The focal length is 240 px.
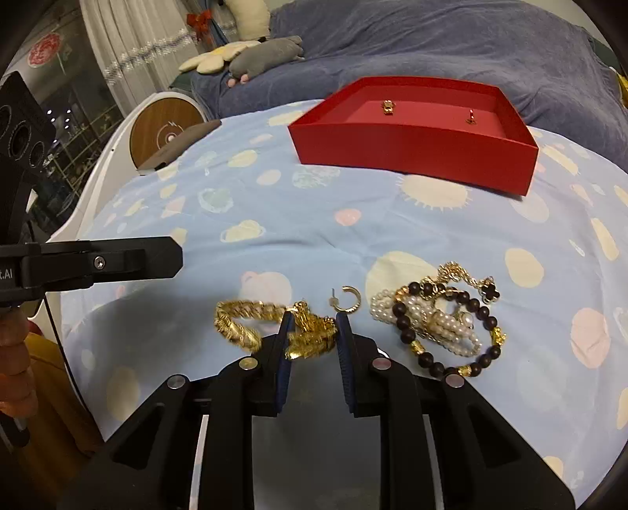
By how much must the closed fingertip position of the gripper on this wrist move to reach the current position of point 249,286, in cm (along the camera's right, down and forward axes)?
(-4.7, -1.4, 3.8)

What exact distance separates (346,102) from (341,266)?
28.1 cm

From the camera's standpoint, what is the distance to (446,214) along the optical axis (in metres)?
0.164

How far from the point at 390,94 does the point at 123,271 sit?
43.7 centimetres

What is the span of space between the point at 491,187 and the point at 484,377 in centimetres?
15.5

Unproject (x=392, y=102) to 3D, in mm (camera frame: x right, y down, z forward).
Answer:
(127, -246, 321)

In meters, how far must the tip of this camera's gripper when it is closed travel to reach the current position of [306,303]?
0.019

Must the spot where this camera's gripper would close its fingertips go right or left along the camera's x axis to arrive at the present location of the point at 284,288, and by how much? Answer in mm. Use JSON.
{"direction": "left", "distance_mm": 21}

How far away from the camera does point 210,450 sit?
40mm

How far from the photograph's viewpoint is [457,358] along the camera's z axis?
103 mm

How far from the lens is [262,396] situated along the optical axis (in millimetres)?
66

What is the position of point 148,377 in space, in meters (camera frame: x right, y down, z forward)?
(-0.125, 0.093, 0.133)

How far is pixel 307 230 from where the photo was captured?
18.6 centimetres

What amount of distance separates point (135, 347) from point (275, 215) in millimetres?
174

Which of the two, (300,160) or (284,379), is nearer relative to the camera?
(284,379)

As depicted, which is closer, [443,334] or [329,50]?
[443,334]

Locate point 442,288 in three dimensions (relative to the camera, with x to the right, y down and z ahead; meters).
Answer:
(0.074, 0.019, 0.125)

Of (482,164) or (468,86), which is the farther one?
(468,86)

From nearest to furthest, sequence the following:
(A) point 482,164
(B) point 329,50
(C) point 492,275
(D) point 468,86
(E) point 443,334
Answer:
(E) point 443,334, (C) point 492,275, (A) point 482,164, (D) point 468,86, (B) point 329,50

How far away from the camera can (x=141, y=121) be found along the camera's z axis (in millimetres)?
765

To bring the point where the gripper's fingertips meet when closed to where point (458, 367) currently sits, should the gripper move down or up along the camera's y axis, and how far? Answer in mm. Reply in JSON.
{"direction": "down", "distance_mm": 22}

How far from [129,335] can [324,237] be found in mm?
195

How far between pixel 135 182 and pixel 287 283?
52.4cm

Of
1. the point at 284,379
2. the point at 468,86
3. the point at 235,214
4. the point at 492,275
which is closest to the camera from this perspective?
the point at 284,379

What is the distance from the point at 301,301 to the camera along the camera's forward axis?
0.149m

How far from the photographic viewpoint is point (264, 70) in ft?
3.072

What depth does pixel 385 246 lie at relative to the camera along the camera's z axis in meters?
0.160
